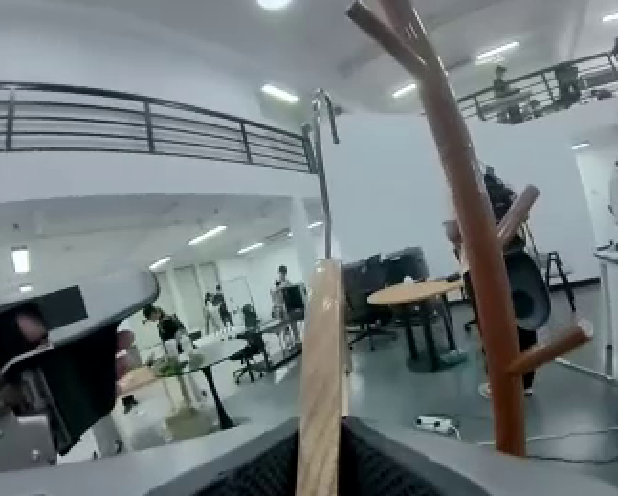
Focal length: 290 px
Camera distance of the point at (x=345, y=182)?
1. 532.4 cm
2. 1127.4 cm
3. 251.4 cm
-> 1. 532.4 cm
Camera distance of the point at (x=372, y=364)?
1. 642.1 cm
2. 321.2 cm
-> 2. 321.2 cm
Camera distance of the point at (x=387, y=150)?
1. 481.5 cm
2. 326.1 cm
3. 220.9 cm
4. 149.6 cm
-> 1. 481.5 cm
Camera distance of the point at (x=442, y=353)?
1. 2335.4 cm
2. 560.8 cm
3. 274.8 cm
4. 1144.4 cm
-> 3. 274.8 cm
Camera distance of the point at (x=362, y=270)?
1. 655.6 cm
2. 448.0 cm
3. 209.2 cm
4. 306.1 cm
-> 2. 448.0 cm
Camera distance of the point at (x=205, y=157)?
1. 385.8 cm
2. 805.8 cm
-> 1. 385.8 cm
